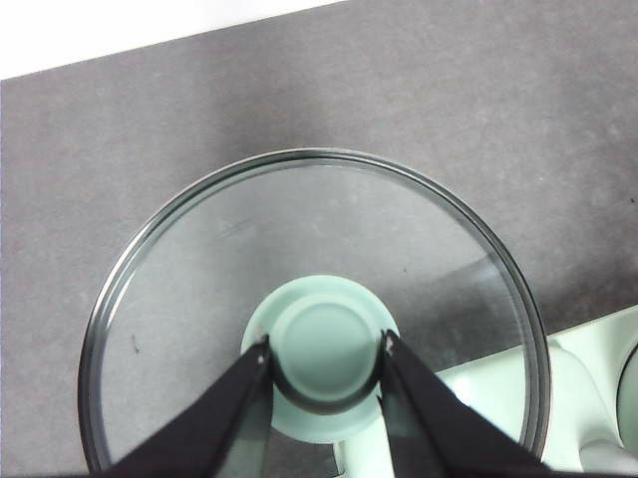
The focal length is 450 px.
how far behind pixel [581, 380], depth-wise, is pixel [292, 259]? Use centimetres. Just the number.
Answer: 10.7
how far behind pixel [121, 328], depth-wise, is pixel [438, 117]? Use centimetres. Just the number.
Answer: 7.0
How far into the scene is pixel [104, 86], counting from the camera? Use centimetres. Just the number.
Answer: 43.8
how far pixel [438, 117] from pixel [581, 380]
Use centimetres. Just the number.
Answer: 26.5
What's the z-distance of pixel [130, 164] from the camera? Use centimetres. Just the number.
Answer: 41.4
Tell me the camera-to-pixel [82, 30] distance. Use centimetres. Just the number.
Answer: 41.1
